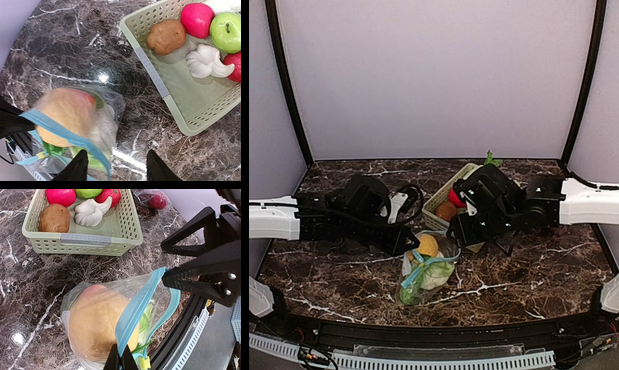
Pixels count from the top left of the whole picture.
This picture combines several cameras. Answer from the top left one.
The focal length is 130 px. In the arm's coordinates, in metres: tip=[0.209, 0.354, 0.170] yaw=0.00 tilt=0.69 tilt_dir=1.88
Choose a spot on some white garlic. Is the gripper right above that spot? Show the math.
White garlic: at (205, 62)
Going straight down, the gripper lands at: (136, 133)
Gap right in the picture ≈ 0.138 m
Gap up in the picture ≈ 0.122 m
Picture right, in the arm's axes = (cos(yaw), sin(yaw)) = (cos(0.00), sin(0.00)) = (1.000, 0.000)
Picture up, in the arm's axes = (-sin(yaw), cos(yaw)) = (0.000, 1.000)
Move = gap right × picture right + gap up × picture up = 0.138 × (1.000, 0.000) + 0.122 × (0.000, 1.000) = (0.138, 0.122) m
Target = tip + move = (0.209, 0.354) + (0.138, 0.122) = (0.347, 0.476) m
Distance to move = √(0.138² + 0.122²) = 0.184 m
Lined up (within 0.02 m)? 0.184 ≥ 0.02, so no
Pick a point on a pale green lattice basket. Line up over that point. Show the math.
Pale green lattice basket: at (150, 69)
Going straight down, the gripper lands at: (136, 133)
Gap right in the picture ≈ 0.030 m
Gap up in the picture ≈ 0.093 m
Picture right, in the arm's axes = (cos(yaw), sin(yaw)) = (cos(0.00), sin(0.00)) = (1.000, 0.000)
Picture up, in the arm's axes = (-sin(yaw), cos(yaw)) = (0.000, 1.000)
Move = gap right × picture right + gap up × picture up = 0.030 × (1.000, 0.000) + 0.093 × (0.000, 1.000) = (0.030, 0.093) m
Target = tip + move = (0.209, 0.354) + (0.030, 0.093) = (0.239, 0.447) m
Distance to move = √(0.030² + 0.093²) = 0.098 m
Lined up before moving (within 0.02 m)? 0.098 ≥ 0.02, so no
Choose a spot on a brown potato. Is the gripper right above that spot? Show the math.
Brown potato: at (166, 36)
Going straight down, the gripper lands at: (136, 133)
Gap right in the picture ≈ 0.065 m
Gap up in the picture ≈ 0.162 m
Picture right, in the arm's axes = (cos(yaw), sin(yaw)) = (cos(0.00), sin(0.00)) = (1.000, 0.000)
Picture up, in the arm's axes = (-sin(yaw), cos(yaw)) = (0.000, 1.000)
Move = gap right × picture right + gap up × picture up = 0.065 × (1.000, 0.000) + 0.162 × (0.000, 1.000) = (0.065, 0.162) m
Target = tip + move = (0.209, 0.354) + (0.065, 0.162) = (0.274, 0.516) m
Distance to move = √(0.065² + 0.162²) = 0.175 m
Lined up (within 0.02 m)? 0.175 ≥ 0.02, so no
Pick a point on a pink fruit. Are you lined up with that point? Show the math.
Pink fruit: at (196, 18)
Going straight down, the gripper lands at: (136, 133)
Gap right in the picture ≈ 0.130 m
Gap up in the picture ≈ 0.196 m
Picture right, in the arm's axes = (cos(yaw), sin(yaw)) = (cos(0.00), sin(0.00)) = (1.000, 0.000)
Picture up, in the arm's axes = (-sin(yaw), cos(yaw)) = (0.000, 1.000)
Move = gap right × picture right + gap up × picture up = 0.130 × (1.000, 0.000) + 0.196 × (0.000, 1.000) = (0.130, 0.196) m
Target = tip + move = (0.209, 0.354) + (0.130, 0.196) = (0.339, 0.550) m
Distance to move = √(0.130² + 0.196²) = 0.235 m
Lined up (within 0.02 m)? 0.235 ≥ 0.02, so no
